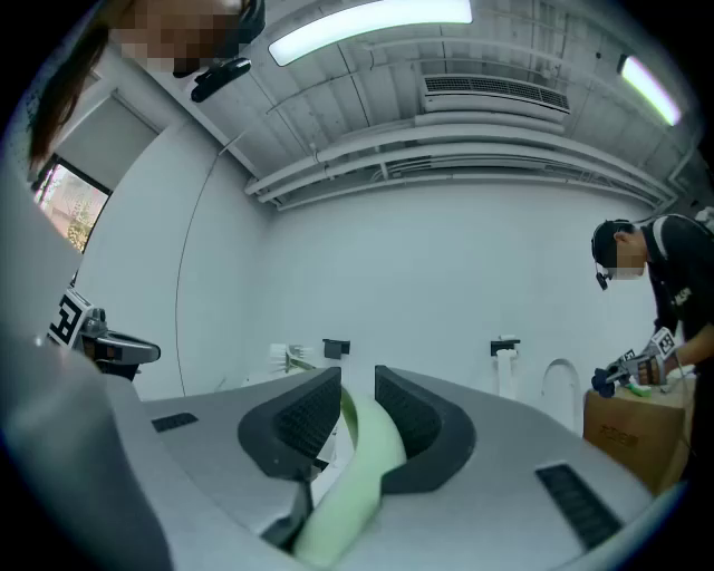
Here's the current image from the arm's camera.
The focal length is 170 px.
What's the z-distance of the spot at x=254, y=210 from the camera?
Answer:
about 5 ft
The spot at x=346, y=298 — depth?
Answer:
about 4 ft
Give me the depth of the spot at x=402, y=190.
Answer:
about 5 ft
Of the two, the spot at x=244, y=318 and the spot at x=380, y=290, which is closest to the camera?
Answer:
the spot at x=380, y=290
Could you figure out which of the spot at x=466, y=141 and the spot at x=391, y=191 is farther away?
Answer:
the spot at x=391, y=191
